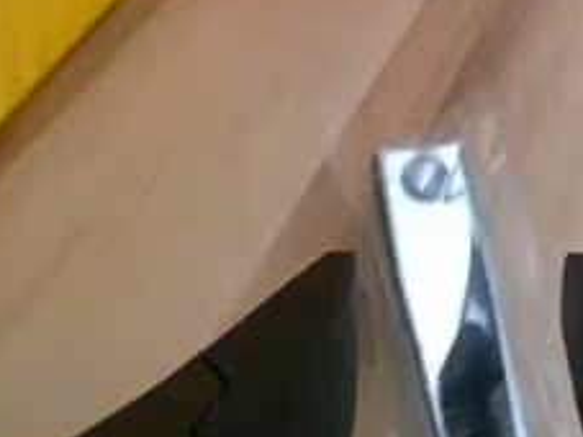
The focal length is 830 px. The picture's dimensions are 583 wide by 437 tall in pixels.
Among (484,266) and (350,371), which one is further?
(484,266)

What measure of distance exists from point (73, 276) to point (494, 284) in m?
0.066

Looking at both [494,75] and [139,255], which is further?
[494,75]

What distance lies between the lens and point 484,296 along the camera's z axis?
12.8cm

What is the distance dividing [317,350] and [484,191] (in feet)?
0.254

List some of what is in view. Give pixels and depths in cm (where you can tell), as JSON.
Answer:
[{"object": "clear packet", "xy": [432, 273]}, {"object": "silvery clipper", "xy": [463, 415], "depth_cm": 12.2}]

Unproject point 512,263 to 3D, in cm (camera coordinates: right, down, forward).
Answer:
(3.8, 0.8, 14.2)

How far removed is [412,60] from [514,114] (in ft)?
0.074

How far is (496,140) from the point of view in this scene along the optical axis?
0.502 feet

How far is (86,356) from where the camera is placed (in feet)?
0.421

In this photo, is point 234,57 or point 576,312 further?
point 234,57

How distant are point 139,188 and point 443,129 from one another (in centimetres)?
5.6

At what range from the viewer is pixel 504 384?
125mm

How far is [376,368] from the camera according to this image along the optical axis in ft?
0.431

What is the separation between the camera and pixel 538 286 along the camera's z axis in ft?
0.460

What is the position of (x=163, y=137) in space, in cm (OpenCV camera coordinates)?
(-2.2, -1.4, 14.6)

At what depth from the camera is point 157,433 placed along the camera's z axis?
6.6 cm

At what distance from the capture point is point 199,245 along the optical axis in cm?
13.8
